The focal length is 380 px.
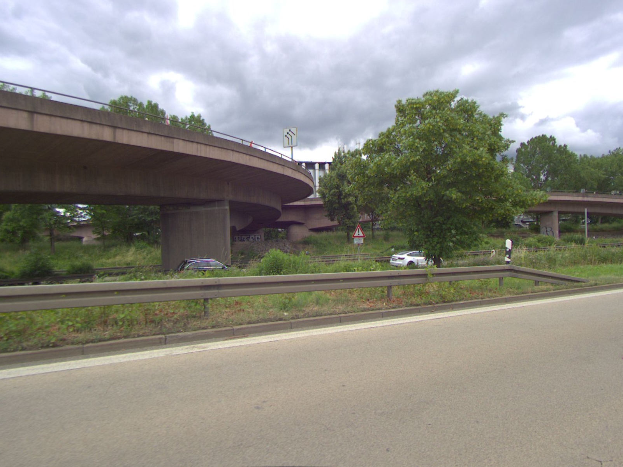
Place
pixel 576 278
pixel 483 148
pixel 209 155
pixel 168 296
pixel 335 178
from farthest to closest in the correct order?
1. pixel 335 178
2. pixel 209 155
3. pixel 483 148
4. pixel 576 278
5. pixel 168 296

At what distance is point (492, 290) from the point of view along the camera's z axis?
976cm

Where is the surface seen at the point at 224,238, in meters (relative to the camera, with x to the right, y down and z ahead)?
(-6.59, 0.36, 28.64)

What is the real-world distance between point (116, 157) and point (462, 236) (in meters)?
16.6

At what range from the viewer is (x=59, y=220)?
39.0 meters

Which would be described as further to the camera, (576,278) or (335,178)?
(335,178)

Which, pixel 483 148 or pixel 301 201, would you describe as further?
pixel 301 201

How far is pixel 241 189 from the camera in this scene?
1243 inches

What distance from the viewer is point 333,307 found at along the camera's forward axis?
7185 mm

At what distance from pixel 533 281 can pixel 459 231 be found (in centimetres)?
487

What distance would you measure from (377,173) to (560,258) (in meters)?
12.2

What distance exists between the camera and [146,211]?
43.9 meters

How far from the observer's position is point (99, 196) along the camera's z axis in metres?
21.2

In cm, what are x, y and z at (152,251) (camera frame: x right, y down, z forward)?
(-1764, 192, 4163)

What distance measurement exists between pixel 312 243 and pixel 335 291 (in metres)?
43.4

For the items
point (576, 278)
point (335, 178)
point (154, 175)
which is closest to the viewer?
point (576, 278)

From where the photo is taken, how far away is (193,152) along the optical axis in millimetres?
19850

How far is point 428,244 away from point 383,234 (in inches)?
1685

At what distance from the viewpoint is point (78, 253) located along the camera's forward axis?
40.8 meters

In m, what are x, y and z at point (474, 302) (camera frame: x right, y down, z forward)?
(3.69, 1.51, 8.89)

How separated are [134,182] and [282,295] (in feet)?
54.6

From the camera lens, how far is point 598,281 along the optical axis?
12441 millimetres

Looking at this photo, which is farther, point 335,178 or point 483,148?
point 335,178
